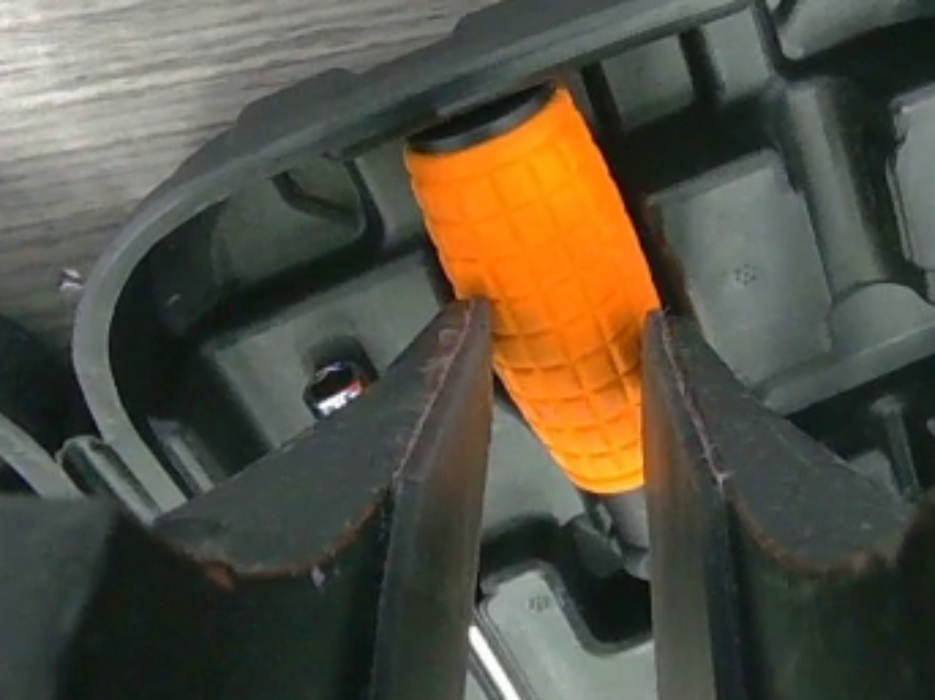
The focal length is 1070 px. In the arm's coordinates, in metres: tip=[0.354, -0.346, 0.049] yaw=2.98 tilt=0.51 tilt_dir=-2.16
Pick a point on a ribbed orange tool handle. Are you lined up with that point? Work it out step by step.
Ribbed orange tool handle: at (524, 208)
Going straight down, the gripper lands at: (560, 327)
Offset right in the picture ≈ -0.006 m
Offset up in the picture ≈ 0.019 m
Picture right, in the arm's axes = (cos(yaw), sin(yaw)) = (cos(2.98), sin(2.98)) = (-0.987, 0.161)
Picture up, in the arm's axes = (-sin(yaw), cos(yaw)) = (-0.161, -0.987)
Move = offset right × picture right + offset up × picture up = -0.006 × (-0.987, 0.161) + 0.019 × (-0.161, -0.987) = (0.003, -0.020) m
Target = tip + move = (0.354, -0.346) + (0.003, -0.020) = (0.357, -0.366) m
Distance to move = √(0.003² + (-0.020)²) = 0.02022 m
Lined up (within 0.02 m)? 0.02022 ≥ 0.02, so no
